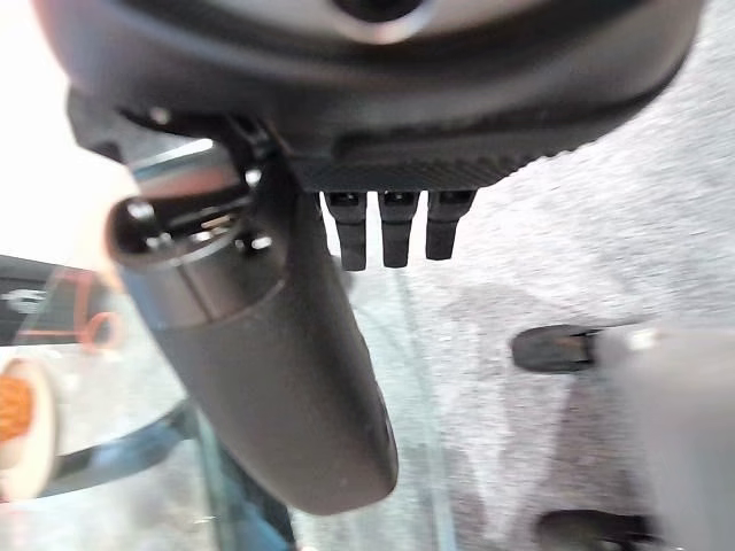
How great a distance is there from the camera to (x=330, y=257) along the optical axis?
0.076 meters

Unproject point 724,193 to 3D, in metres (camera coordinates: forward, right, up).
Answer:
(0.461, 0.480, 0.124)

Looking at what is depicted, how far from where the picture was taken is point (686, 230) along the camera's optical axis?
475 millimetres

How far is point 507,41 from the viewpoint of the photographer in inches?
1.79

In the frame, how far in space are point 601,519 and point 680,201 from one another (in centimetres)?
44.9

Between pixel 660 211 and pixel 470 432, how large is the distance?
0.427 metres

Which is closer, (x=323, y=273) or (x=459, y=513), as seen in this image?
(x=323, y=273)

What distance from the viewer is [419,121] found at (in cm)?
5.4

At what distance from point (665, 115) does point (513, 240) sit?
263mm

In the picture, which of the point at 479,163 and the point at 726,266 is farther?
the point at 726,266

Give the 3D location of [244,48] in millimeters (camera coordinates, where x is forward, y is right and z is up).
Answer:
(43, -15, 29)

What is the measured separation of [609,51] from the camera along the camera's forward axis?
4.9 centimetres

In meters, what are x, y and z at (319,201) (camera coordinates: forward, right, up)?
(0.085, -0.011, 0.021)

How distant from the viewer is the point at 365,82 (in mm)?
48

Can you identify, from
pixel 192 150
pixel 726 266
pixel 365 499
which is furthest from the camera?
pixel 726 266

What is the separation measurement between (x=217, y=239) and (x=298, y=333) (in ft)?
0.072

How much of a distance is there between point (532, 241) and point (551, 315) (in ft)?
0.387

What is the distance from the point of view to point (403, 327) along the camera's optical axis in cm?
62.3

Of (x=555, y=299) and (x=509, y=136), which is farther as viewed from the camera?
(x=555, y=299)

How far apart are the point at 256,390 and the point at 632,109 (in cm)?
8.3

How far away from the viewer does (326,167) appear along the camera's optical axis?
6.3cm

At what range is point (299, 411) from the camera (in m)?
0.072

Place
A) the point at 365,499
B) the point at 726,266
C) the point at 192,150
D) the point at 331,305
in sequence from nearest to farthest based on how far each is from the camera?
the point at 192,150 < the point at 331,305 < the point at 365,499 < the point at 726,266
